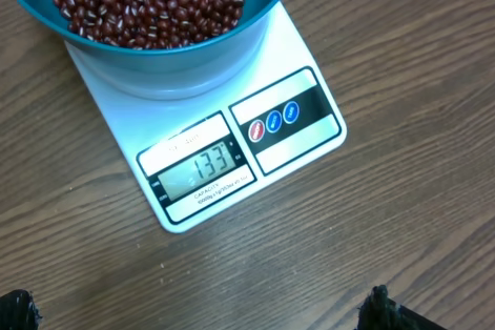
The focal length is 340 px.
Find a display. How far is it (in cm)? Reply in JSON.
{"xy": [209, 163], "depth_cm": 23.7}
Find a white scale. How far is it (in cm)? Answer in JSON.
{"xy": [217, 132], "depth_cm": 23.7}
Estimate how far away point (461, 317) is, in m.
0.256
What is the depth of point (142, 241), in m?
0.248
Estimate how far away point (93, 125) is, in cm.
25.4
